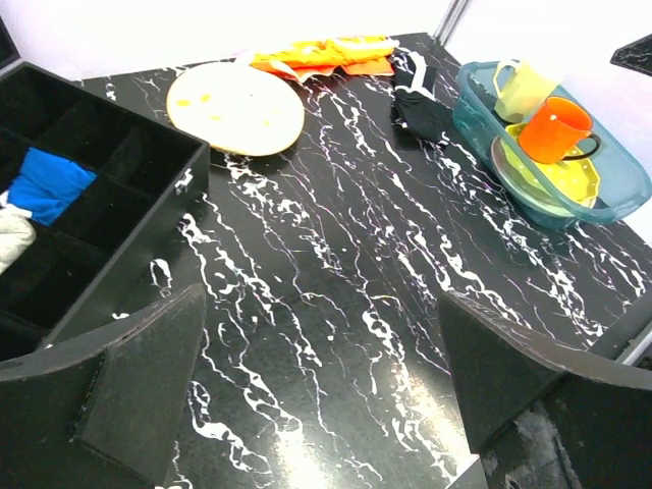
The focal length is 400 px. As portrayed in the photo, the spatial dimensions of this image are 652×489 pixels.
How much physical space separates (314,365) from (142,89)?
481 millimetres

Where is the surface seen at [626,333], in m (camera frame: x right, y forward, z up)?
(0.447, 0.588, -0.128)

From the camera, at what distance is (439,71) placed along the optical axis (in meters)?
0.845

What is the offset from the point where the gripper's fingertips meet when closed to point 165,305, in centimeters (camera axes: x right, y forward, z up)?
(-4.6, -3.1, 0.2)

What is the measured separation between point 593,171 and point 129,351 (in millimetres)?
835

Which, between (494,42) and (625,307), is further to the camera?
(494,42)

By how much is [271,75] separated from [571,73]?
0.579 metres

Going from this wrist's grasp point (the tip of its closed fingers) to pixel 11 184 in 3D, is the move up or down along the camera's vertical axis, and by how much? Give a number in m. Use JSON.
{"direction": "up", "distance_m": 0.086}

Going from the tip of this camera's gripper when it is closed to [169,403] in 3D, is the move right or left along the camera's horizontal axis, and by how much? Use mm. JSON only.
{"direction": "left", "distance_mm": 44}

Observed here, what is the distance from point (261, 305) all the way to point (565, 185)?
578 mm

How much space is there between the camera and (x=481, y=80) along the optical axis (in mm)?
761

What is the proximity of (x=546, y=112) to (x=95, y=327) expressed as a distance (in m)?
0.732

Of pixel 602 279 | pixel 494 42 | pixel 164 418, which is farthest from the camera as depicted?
pixel 494 42

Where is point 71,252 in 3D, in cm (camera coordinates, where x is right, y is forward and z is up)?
(-26.1, 40.2, -0.4)

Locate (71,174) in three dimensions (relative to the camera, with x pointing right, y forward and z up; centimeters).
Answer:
(-27.4, 42.2, 7.9)

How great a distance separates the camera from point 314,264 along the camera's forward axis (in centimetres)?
51.1

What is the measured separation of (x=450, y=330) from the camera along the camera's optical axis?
0.134 m

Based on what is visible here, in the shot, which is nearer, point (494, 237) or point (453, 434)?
point (453, 434)

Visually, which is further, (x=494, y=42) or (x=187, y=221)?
(x=494, y=42)

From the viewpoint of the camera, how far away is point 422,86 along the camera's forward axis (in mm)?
768

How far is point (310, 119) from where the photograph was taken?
2.149 feet

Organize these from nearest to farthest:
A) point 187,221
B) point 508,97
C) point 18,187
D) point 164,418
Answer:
point 164,418 < point 18,187 < point 187,221 < point 508,97

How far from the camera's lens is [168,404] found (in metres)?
0.115

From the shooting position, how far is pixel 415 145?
69.1 cm

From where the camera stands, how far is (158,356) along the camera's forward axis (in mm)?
108

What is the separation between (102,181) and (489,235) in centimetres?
53.9

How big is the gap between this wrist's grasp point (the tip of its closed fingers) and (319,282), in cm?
35.1
